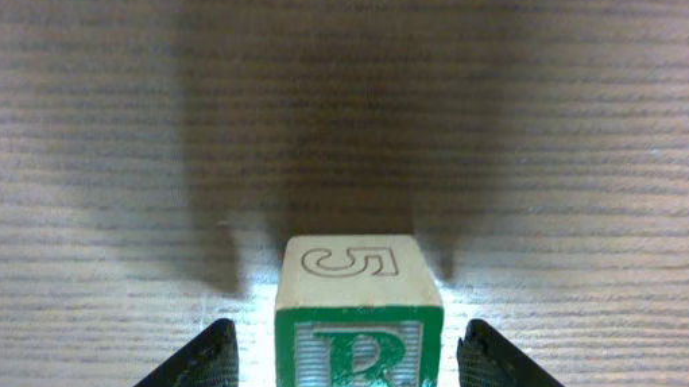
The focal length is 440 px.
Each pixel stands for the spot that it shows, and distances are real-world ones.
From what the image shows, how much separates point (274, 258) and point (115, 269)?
0.124ft

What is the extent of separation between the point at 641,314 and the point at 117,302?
13.3 centimetres

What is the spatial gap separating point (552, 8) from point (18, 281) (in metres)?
0.135

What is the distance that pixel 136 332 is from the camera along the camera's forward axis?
0.110 m

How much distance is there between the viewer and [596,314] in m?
0.113

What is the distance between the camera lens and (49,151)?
0.095 metres

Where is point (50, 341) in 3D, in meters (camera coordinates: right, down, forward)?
(-0.074, 0.037, 0.109)

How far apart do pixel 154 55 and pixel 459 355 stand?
0.087 m

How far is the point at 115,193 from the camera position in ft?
0.322

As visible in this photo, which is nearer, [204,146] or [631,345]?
[204,146]

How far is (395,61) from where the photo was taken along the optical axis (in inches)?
3.61

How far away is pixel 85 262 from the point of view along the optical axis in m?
0.103

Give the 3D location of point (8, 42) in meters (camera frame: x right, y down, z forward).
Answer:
(-0.068, -0.031, 0.087)

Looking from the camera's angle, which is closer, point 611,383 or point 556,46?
point 556,46

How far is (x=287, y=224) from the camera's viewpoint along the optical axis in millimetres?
102

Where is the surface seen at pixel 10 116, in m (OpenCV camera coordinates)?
(-0.071, -0.016, 0.092)

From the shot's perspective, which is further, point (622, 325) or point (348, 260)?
point (622, 325)

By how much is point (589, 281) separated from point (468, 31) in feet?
0.227

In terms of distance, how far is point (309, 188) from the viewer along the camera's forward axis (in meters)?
0.100

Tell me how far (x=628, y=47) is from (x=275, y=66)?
75 millimetres

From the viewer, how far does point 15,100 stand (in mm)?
91
